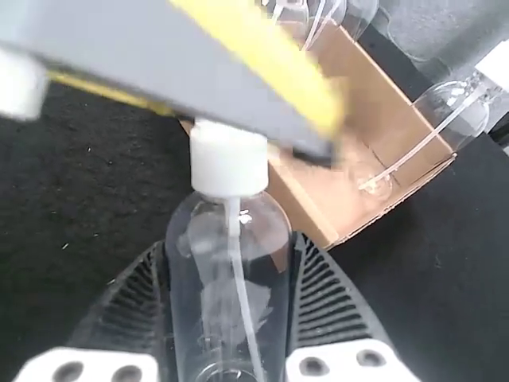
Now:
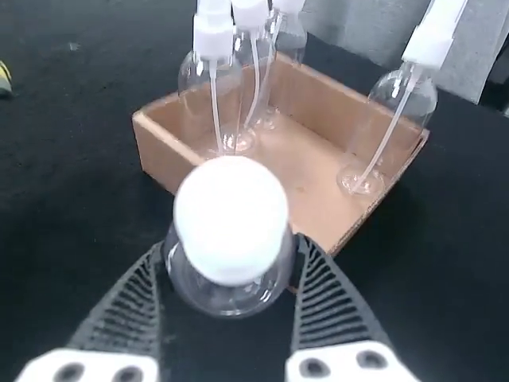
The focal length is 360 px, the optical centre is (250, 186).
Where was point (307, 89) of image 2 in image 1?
[351, 69]
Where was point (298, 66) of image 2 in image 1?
[352, 42]
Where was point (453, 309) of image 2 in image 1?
[422, 329]
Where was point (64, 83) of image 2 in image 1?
out of view
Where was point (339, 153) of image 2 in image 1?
[362, 147]
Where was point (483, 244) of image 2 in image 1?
[464, 277]
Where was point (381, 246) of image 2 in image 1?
[373, 249]
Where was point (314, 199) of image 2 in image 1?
[323, 183]
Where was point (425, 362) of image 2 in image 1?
hidden
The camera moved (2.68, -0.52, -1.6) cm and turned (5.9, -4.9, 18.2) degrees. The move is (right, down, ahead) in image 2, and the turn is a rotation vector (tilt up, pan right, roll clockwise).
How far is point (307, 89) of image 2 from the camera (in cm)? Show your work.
Same point in image 1: (351, 69)
Lens distortion: small
With the camera's turn undone = (351, 69) rotated by (-5.9, 4.9, -18.2) degrees = (345, 76)
Shift in x = 345 - 307 = 38 px
Pixels from centre = 345 - 250 = 95 px
Depth = (focal length * move right - pixels from centre * move ahead) / shift = (360 * 2.68 - 95 * (-1.6)) / 38 = (964.8 - (-152)) / 38 = 1116.8 / 38 = 29.4 cm
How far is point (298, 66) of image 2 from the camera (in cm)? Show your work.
Same point in image 1: (352, 42)
Lens distortion: small
With the camera's turn undone = (352, 42) rotated by (-5.9, 4.9, -18.2) degrees = (337, 52)
Shift in x = 337 - 298 = 39 px
Pixels from centre = 337 - 250 = 87 px
Depth = (focal length * move right - pixels from centre * move ahead) / shift = (360 * 2.68 - 87 * (-1.6)) / 39 = (964.8 - (-139.2)) / 39 = 1104 / 39 = 28.3 cm
